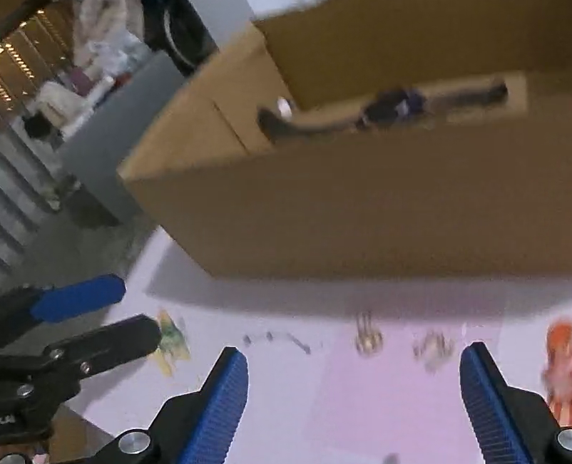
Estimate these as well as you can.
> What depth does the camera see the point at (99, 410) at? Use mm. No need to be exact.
292
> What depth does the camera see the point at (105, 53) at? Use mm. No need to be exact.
1516
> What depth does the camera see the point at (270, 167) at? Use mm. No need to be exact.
194
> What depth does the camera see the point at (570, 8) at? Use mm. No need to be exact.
222
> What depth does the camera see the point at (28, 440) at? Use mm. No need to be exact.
124
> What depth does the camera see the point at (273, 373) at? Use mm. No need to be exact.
239
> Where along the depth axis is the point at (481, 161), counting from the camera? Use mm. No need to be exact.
149
